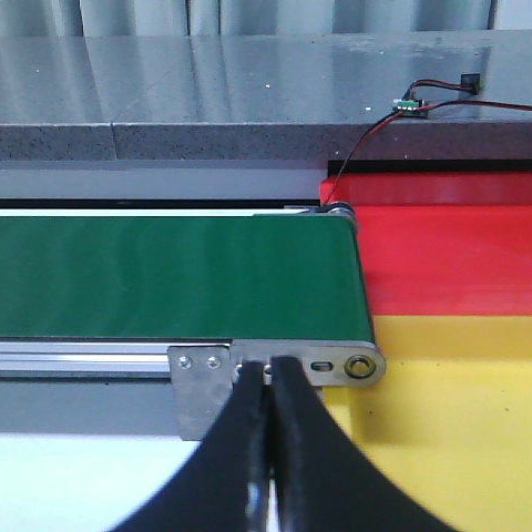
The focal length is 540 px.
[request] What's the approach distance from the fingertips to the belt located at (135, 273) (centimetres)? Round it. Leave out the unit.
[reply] 23
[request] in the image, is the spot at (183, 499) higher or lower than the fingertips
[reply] lower
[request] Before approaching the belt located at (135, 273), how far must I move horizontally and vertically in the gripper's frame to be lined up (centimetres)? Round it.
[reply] left by 9 and down by 6
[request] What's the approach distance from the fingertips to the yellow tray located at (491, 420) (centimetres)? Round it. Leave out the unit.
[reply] 16
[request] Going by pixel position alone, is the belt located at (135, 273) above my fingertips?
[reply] yes
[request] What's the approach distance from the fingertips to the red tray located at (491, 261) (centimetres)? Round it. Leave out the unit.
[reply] 34
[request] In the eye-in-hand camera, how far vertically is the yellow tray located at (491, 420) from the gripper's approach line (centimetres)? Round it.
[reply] down by 13
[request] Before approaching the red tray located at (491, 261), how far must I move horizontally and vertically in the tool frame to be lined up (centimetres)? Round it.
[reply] right by 19 and down by 10
